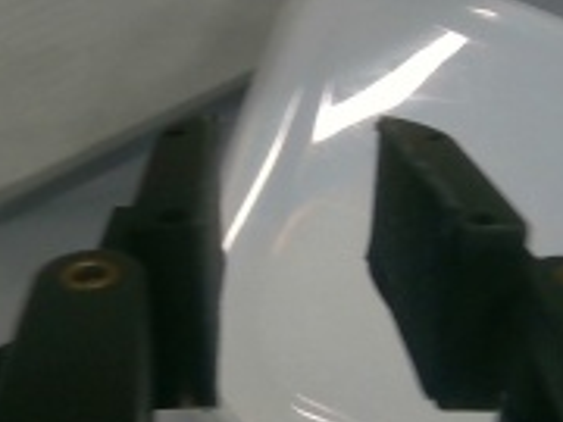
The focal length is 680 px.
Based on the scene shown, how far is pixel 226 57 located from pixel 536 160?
0.111 m

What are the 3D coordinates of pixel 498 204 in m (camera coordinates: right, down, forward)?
(0.027, -0.001, 0.085)

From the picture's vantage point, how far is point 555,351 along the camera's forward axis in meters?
0.068

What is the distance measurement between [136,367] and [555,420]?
4.2 cm

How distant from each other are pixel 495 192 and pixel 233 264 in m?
0.121

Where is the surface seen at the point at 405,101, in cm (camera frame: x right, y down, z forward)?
(4.1, -3.7, 22.8)

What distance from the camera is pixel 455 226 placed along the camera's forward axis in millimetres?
81

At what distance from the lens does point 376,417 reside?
195 mm

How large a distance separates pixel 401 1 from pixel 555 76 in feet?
0.209

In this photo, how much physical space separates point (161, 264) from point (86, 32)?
138mm

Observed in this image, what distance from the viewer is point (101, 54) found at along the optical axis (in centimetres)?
19.7

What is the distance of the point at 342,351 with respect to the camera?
199 mm

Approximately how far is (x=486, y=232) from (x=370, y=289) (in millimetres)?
130

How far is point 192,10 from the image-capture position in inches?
8.19

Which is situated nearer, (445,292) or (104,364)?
(104,364)

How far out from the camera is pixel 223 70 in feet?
0.670

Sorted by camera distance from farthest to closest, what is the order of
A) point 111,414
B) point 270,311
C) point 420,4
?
1. point 420,4
2. point 270,311
3. point 111,414

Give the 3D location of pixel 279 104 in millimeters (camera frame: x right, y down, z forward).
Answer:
(-1, -34, 217)

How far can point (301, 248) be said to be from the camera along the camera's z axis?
0.678 feet

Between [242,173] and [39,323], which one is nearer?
[39,323]

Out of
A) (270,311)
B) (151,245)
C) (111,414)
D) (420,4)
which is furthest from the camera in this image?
(420,4)

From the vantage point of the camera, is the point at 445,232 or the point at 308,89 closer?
the point at 445,232

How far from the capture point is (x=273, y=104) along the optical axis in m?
0.216
